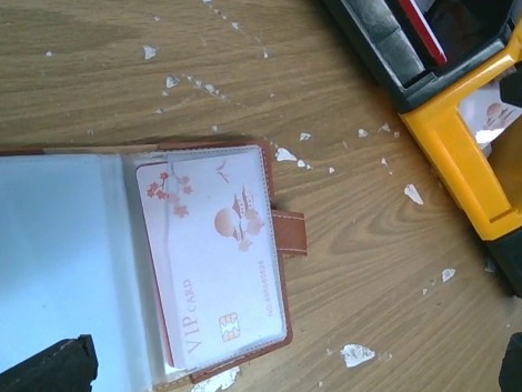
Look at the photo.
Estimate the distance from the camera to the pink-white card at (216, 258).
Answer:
Approximately 0.192 m
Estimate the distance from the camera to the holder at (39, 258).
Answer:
Approximately 0.153 m
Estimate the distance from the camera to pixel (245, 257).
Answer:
Approximately 0.199 m
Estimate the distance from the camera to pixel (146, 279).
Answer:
Approximately 0.176 m
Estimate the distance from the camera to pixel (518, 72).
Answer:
Approximately 0.259 m
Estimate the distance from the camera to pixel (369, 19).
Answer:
Approximately 0.234 m
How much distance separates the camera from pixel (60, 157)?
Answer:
Approximately 0.162 m
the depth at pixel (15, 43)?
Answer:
Approximately 0.166 m
